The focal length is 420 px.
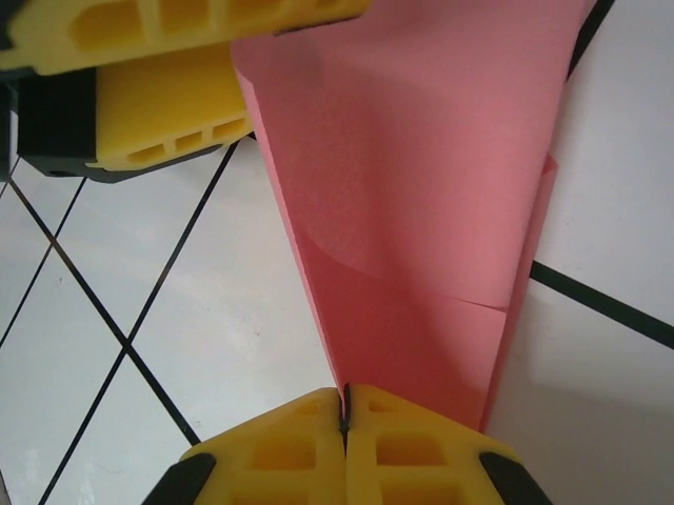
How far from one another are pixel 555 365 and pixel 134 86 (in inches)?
4.54

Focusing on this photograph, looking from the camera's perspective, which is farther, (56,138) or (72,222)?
(72,222)

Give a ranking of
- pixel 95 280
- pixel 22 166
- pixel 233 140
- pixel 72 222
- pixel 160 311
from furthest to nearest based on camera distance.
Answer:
pixel 22 166, pixel 72 222, pixel 95 280, pixel 160 311, pixel 233 140

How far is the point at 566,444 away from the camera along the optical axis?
3.32 inches

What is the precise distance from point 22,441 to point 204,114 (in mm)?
194

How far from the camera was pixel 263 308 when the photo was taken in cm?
13.5

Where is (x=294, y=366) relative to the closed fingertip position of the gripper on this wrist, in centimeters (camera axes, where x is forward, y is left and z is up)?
(3.1, 1.5, 0.2)

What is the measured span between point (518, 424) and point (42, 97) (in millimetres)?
130

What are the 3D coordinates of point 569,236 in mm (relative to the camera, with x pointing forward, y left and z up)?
(93, -52, 5)

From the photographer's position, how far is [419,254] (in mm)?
111

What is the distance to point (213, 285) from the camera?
151 mm

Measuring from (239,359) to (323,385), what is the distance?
3.4 centimetres

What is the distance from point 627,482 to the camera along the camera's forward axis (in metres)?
0.078

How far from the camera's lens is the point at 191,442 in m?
0.139

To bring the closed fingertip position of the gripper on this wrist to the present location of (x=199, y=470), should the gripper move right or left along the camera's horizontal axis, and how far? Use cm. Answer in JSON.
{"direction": "left", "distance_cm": 2.2}

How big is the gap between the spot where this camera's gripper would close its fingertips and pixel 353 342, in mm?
19

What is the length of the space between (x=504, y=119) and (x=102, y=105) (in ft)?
0.320

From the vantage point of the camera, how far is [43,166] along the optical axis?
0.322 feet

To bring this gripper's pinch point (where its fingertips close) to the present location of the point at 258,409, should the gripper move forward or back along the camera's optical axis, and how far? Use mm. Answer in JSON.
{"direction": "forward", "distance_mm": 34}

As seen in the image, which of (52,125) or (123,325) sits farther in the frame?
(123,325)

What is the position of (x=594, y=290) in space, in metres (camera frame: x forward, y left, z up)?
(0.088, -0.055, -0.007)

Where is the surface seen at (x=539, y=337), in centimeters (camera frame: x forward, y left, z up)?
(9.1, -4.5, -1.8)

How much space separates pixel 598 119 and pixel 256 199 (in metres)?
0.104

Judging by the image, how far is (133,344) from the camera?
16.8cm

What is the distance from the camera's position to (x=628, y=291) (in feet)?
0.277

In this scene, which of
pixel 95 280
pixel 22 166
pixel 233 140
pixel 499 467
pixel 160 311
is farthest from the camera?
pixel 22 166
